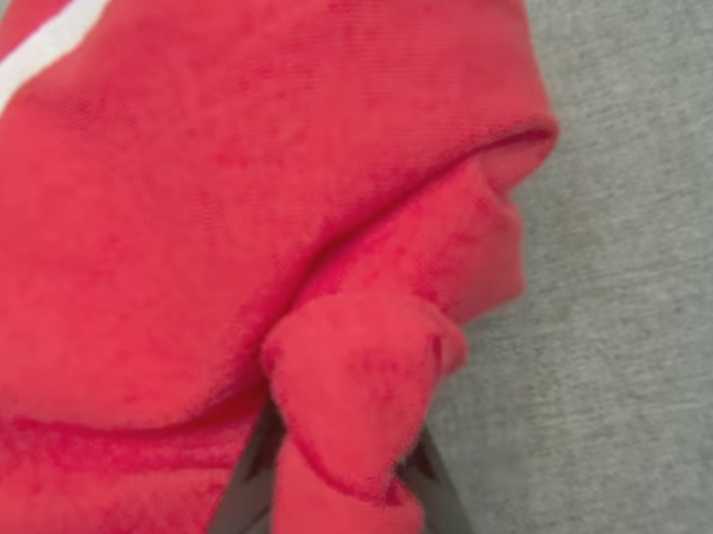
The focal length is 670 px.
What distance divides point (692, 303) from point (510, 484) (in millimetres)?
47

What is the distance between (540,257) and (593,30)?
5.8cm

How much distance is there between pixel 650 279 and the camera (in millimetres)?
130

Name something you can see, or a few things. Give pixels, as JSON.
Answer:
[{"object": "red cloth", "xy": [94, 315]}]

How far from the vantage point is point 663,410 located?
119 millimetres

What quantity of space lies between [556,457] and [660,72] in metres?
0.085

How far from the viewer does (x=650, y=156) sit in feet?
0.461

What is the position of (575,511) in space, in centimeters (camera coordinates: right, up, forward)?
(3.8, -4.3, 11.6)

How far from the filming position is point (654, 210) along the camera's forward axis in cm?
13.5

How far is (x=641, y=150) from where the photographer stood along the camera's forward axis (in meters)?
0.142

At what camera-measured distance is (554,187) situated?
0.143 meters

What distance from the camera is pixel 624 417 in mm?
120

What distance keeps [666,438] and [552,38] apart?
9.3 centimetres

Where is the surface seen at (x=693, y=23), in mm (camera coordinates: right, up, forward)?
(72, 52, 151)

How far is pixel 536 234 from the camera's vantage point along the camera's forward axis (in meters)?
0.140
